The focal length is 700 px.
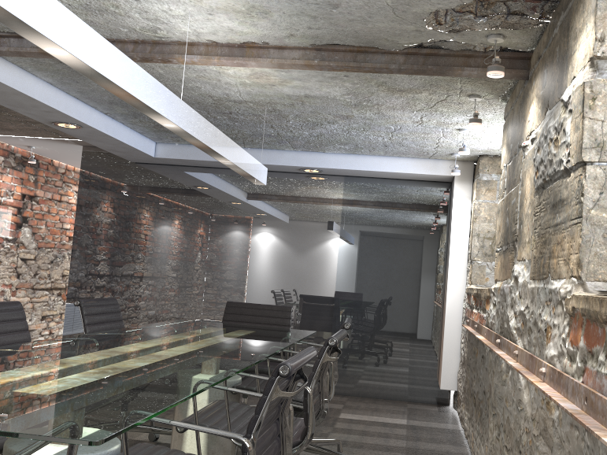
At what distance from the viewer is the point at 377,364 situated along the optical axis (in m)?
6.31

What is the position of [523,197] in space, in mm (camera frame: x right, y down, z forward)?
(969, -130, 3028)

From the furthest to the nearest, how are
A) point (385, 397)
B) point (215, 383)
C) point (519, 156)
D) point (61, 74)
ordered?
point (385, 397) > point (61, 74) > point (519, 156) > point (215, 383)

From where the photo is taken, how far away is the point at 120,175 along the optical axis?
6.86 meters

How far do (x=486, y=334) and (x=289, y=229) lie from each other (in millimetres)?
3025

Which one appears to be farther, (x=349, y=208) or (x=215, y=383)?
(x=349, y=208)

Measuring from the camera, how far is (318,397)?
3.00 meters

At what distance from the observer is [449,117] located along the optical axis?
448 cm

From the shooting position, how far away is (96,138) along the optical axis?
5.63m

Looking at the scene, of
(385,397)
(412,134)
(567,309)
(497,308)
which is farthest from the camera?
(385,397)

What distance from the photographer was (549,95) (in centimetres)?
259

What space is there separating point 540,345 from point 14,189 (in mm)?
4768

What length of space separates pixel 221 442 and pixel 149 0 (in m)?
2.17

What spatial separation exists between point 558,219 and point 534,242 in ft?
1.44

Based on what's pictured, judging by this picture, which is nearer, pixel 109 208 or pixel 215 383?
pixel 215 383

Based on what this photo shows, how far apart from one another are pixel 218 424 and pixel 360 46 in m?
1.80

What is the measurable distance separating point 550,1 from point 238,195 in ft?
14.4

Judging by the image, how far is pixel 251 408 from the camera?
3.09m

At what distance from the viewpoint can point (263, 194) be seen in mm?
6630

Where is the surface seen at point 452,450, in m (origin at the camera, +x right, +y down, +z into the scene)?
(0.97, 1.45, 4.50)

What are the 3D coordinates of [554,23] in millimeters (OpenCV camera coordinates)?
(942, -767, 2580)

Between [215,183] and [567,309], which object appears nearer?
[567,309]

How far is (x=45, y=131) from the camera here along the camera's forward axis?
20.5ft
